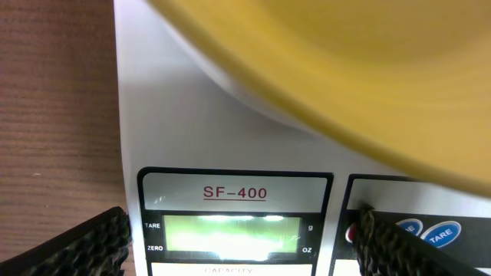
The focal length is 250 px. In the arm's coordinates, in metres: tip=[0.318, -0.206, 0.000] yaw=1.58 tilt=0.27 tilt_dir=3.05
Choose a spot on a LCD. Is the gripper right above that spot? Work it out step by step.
LCD: at (242, 237)
Where the gripper would land: (245, 226)
Error right in the image ≈ -0.001 m
Error up in the image ≈ -0.004 m
Image right, in the arm's axes = (cos(yaw), sin(yaw)) = (cos(1.58), sin(1.58)) = (-0.009, 1.000)
Image up, in the arm's axes = (-sin(yaw), cos(yaw)) = (-1.000, -0.009)
Move = error right · image right + error up · image up = -0.001 · (-0.009, 1.000) + (-0.004) · (-1.000, -0.009) = (0.004, -0.001) m
Goal = tip + move = (0.318, -0.206) + (0.004, -0.001) = (0.322, -0.207) m
Distance to move = √(0.004² + (-0.001)²) = 0.004 m
Lined up (within 0.02 m)? 0.004 < 0.02, so yes
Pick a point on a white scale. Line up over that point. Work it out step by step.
White scale: at (238, 180)
Where the gripper would land: (245, 226)
Error right in the image ≈ -0.003 m
Error up in the image ≈ 0.020 m
Image right, in the arm's axes = (cos(yaw), sin(yaw)) = (cos(1.58), sin(1.58)) = (-0.009, 1.000)
Image up, in the arm's axes = (-sin(yaw), cos(yaw)) = (-1.000, -0.009)
Move = error right · image right + error up · image up = -0.003 · (-0.009, 1.000) + 0.020 · (-1.000, -0.009) = (-0.020, -0.003) m
Goal = tip + move = (0.318, -0.206) + (-0.020, -0.003) = (0.298, -0.209) m
Distance to move = √((-0.020)² + (-0.003)²) = 0.02022 m
Lined up to begin with (within 0.02 m)? 0.02022 ≥ 0.02, so no
